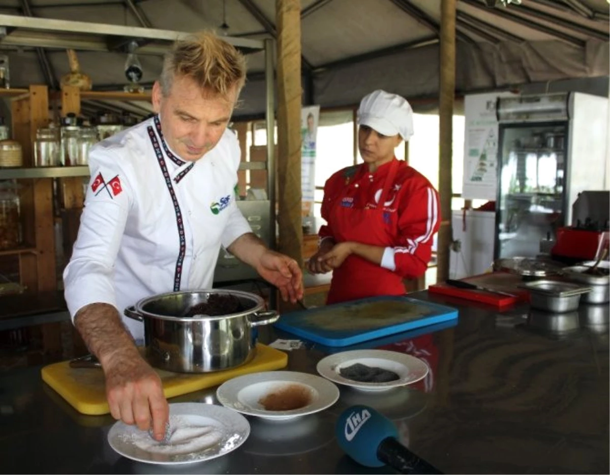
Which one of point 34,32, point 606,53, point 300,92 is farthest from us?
point 606,53

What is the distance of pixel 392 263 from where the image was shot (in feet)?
7.56

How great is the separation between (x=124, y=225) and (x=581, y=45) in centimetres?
506

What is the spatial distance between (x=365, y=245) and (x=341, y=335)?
76 cm

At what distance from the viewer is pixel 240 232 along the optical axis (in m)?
1.90

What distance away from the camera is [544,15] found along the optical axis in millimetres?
5164

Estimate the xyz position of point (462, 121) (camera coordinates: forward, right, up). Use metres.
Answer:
(7.00, 1.74, 1.28)

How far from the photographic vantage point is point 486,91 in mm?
6285

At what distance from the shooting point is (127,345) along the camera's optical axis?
1097mm

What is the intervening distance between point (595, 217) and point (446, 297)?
103cm

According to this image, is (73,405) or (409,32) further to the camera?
(409,32)

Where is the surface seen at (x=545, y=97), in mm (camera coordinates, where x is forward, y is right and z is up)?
(5188, 1967, 1147)

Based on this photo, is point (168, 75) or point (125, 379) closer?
point (125, 379)

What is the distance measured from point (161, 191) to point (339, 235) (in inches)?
41.5

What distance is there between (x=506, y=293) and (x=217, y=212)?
3.48 feet

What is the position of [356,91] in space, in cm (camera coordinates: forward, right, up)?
(786, 64, 181)

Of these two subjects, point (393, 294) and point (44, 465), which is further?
point (393, 294)

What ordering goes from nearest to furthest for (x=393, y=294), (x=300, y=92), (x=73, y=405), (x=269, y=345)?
1. (x=73, y=405)
2. (x=269, y=345)
3. (x=393, y=294)
4. (x=300, y=92)

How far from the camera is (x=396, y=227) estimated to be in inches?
93.5

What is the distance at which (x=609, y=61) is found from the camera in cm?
525

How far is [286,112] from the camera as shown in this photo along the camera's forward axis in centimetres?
334

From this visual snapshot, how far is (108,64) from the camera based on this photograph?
841 cm

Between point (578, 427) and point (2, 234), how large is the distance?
2927 mm
